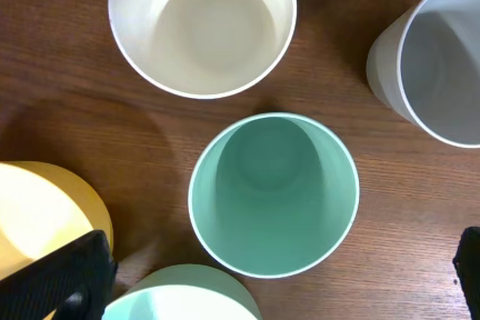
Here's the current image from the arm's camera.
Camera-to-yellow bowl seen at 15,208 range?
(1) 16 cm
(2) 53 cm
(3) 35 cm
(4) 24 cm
4

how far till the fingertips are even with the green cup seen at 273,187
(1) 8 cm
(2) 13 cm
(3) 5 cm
2

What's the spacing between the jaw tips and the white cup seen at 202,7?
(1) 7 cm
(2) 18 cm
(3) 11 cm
2

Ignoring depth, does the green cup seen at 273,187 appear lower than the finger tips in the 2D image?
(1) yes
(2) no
2

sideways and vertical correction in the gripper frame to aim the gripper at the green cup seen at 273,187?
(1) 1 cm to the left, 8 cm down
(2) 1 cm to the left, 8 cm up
1

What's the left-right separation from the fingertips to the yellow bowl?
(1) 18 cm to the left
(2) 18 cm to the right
1

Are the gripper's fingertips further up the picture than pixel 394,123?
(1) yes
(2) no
2

